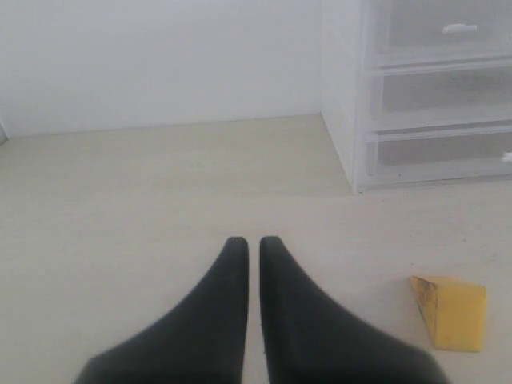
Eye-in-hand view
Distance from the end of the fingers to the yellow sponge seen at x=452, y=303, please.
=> 222 mm.
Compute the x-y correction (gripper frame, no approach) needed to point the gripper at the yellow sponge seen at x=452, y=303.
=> Right: 139 mm, then down: 113 mm.
